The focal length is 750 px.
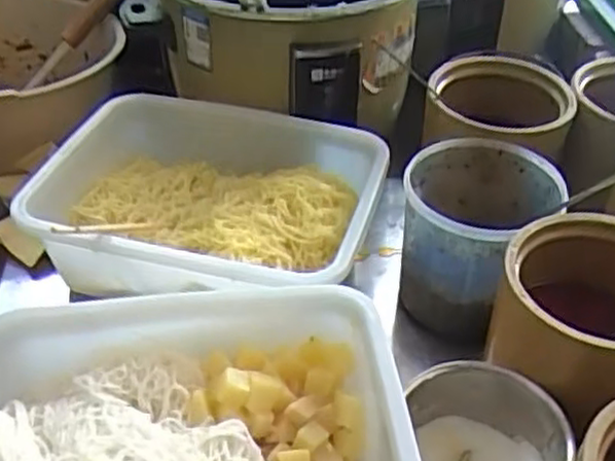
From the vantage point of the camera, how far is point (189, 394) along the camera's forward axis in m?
0.635

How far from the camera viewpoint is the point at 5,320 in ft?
2.070

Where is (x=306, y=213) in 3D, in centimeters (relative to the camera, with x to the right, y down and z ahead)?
(0.0, -1.8, 80.0)

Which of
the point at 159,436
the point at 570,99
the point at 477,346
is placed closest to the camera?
the point at 159,436

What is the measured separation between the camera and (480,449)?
63.4cm

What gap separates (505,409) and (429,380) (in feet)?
0.251

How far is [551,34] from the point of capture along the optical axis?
1.416 meters

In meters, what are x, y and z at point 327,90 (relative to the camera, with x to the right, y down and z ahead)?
(0.024, -0.164, 0.887)

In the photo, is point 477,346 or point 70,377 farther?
point 477,346

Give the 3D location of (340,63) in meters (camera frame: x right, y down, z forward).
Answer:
(0.039, -0.191, 0.869)

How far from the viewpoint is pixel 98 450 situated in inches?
22.15

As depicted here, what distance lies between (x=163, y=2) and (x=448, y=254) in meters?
0.452

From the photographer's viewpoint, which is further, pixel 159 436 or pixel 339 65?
pixel 339 65

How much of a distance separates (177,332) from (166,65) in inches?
16.75

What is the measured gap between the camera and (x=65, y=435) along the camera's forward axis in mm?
582

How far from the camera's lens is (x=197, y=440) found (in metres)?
0.598

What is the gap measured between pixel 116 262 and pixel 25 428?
0.604 ft

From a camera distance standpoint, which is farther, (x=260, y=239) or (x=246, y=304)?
(x=260, y=239)

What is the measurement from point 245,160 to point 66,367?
0.371m

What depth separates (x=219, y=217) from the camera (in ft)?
2.684

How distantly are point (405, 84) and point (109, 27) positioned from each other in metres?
0.407

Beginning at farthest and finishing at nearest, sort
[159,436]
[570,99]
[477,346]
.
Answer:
[570,99] > [477,346] > [159,436]

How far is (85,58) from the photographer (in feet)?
3.575
